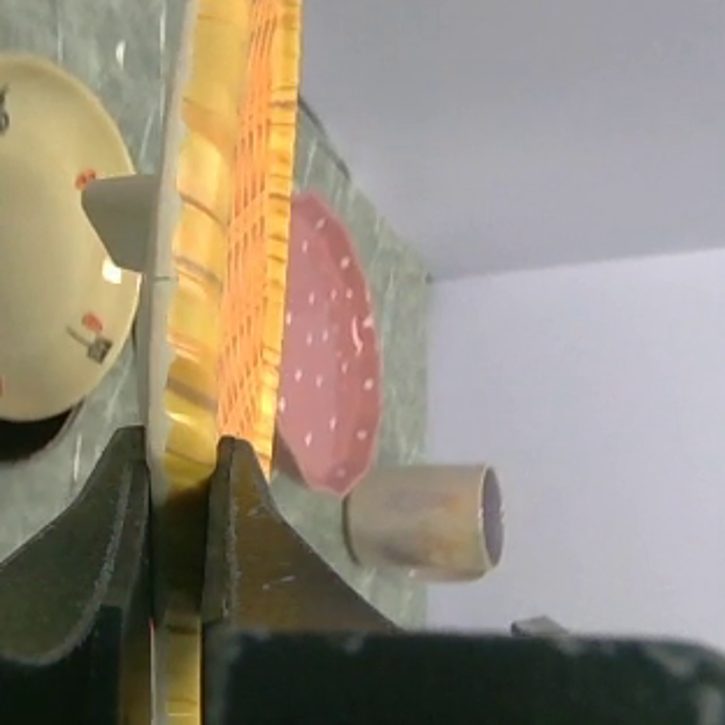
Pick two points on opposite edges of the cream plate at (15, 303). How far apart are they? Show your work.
Actual size ≈ 14.9 cm
Opposite edges: (0, 54), (22, 418)
Size in the image = √((22 − 0)² + (418 − 54)²) = 365 px
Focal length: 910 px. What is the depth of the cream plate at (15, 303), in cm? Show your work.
Depth = focal length × actual size / size in the image = 910 × 14.9 / 365 = 37.1 cm
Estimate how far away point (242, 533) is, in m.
0.099
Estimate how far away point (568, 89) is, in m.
0.709
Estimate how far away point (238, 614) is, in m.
0.077
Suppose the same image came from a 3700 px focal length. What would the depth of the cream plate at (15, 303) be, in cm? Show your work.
Depth = focal length × actual size / size in the image = 3700 × 14.9 / 365 = 151.0 cm
